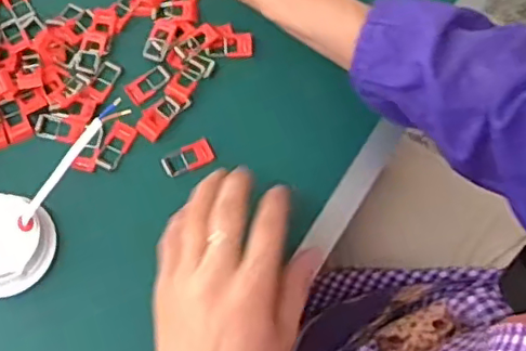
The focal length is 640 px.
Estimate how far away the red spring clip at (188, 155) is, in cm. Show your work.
Edges: (163, 170), (213, 147)
Actual size ≈ 4.1 cm
Size in pixels = √((213 − 163)² + (170 − 147)²) = 55 px
Distance from the camera = focal length × actual size / size in pixels = 640 × 4.1 / 55 = 47.7 cm
